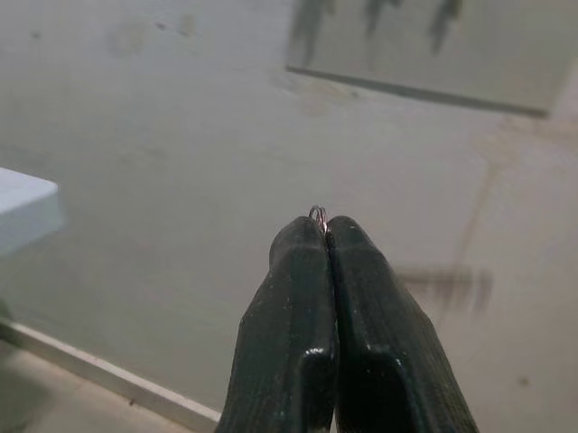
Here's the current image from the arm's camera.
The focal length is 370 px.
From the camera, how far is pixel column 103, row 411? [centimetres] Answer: 87.0 cm
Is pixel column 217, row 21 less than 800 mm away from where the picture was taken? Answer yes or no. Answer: Yes
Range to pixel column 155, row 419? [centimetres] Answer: 86.4 cm
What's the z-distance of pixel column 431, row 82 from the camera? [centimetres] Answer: 37.0 cm
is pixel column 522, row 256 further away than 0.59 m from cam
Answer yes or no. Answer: No
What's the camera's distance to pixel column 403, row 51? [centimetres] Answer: 36.5 cm
